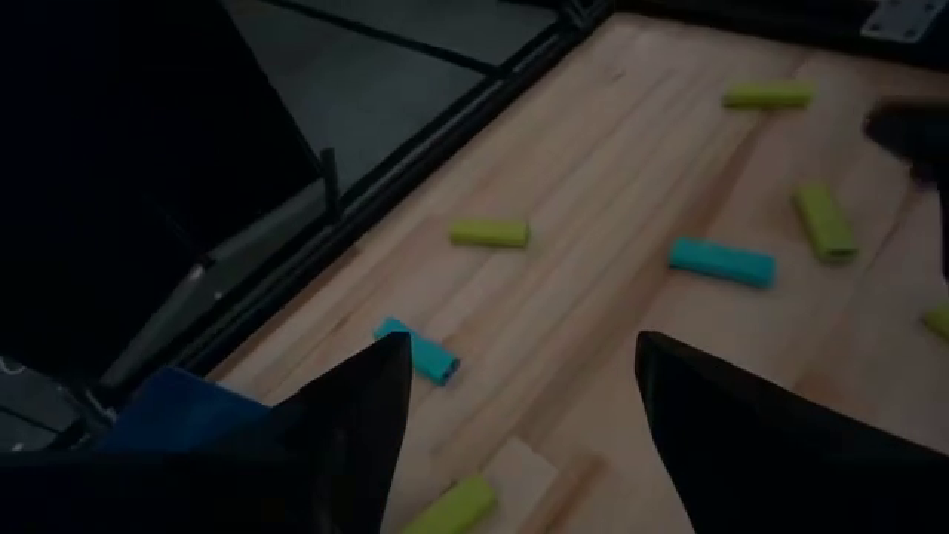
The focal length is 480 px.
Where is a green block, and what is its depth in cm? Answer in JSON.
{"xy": [819, 208], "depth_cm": 39.2}
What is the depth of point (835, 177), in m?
0.423
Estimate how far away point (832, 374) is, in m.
0.327
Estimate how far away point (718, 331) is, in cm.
36.1
